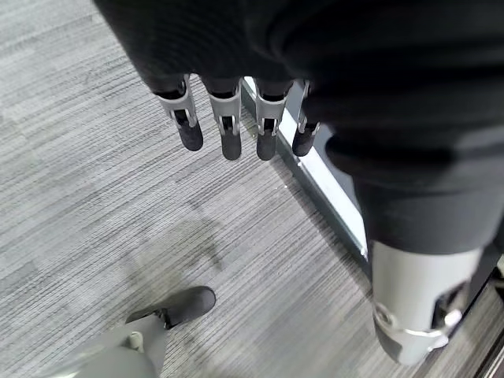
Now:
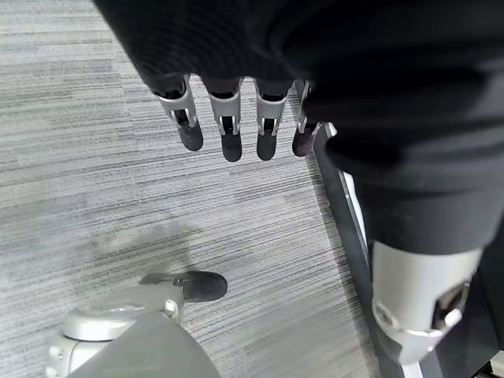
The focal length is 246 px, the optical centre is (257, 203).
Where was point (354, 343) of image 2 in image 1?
[359, 297]
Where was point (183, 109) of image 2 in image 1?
on the gripper
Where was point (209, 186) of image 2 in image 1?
[159, 203]
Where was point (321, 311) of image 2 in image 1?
[317, 280]
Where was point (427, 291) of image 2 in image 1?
on the gripper
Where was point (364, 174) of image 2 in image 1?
on the gripper
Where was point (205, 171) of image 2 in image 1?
[148, 189]
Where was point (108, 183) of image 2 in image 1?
[51, 242]
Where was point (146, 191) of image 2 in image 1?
[94, 235]
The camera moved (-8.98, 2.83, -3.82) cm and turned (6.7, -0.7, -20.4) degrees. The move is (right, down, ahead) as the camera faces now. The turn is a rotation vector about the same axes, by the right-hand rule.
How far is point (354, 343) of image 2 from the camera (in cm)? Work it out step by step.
In image 1: (359, 297)
Lens distortion: small
With the camera's turn undone = (359, 297) rotated by (-6.7, 0.7, 20.4) degrees = (322, 365)
Shift in x = 322 − 354 = -32 px
Pixels from centre = 322 − 257 = 65 px
Depth = (focal length × move right − pixels from centre × move ahead) / shift = (246 × (-8.98) − 65 × (-3.82)) / (-32) = (-2209.08 − (-248.3)) / (-32) = -1960.78 / (-32) = 61.3 cm
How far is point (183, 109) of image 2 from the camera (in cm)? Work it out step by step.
In image 1: it moves with the camera, so can't triangulate
Estimated depth ≈ 13.5 cm
